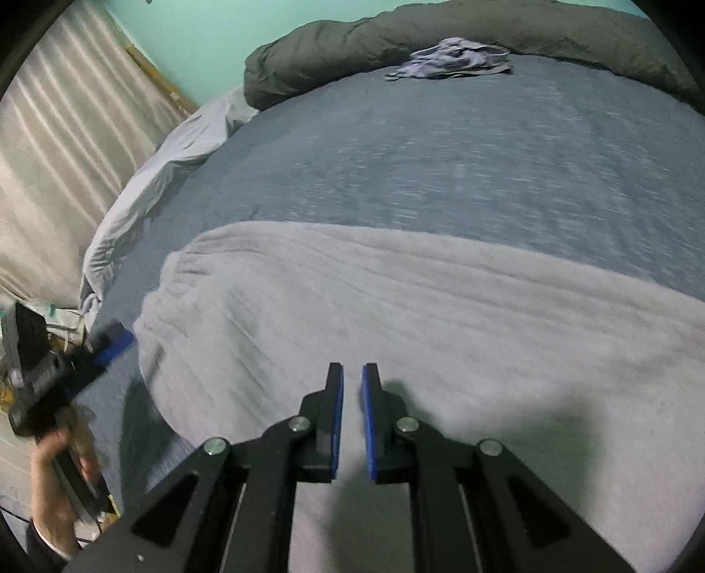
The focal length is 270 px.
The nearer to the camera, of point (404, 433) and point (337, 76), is point (404, 433).
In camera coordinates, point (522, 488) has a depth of 5.1 cm.
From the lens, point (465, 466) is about 6.4 cm away.
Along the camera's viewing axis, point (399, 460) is 6.6 cm out.
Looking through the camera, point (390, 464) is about 6.5 cm away.
